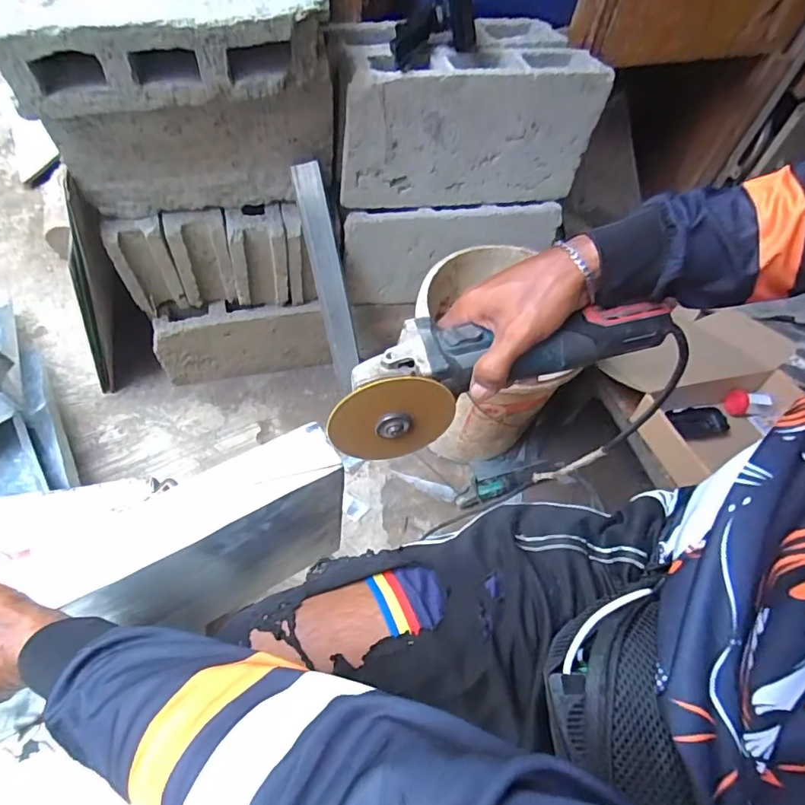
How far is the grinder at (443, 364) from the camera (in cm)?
41.1
